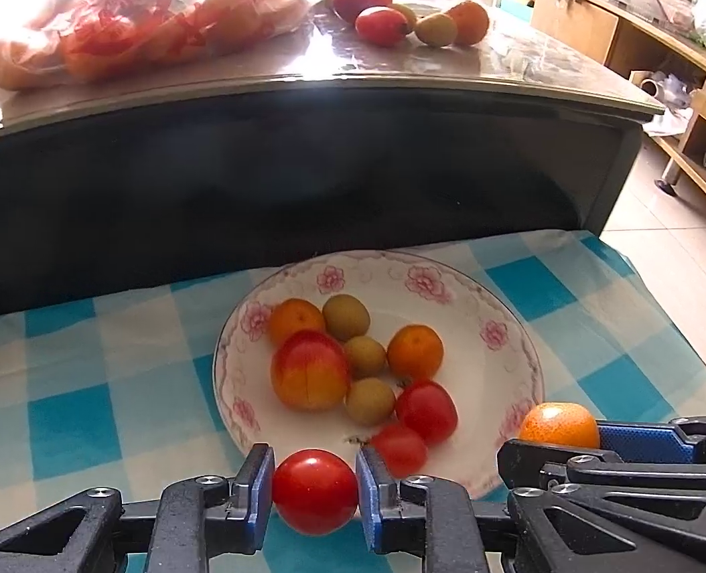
(1) I'd like the distance from the camera to the surface at (672,106). (in centimetres) No need to be exact.
Solution: 113cm
(2) I'd like the distance from the camera to the surface at (537,33). (in centimetres) No need to be exact.
Solution: 44cm
(3) I'd like the distance from the camera to the surface at (233,110). (in centimetres) No need to be exact.
Solution: 25cm
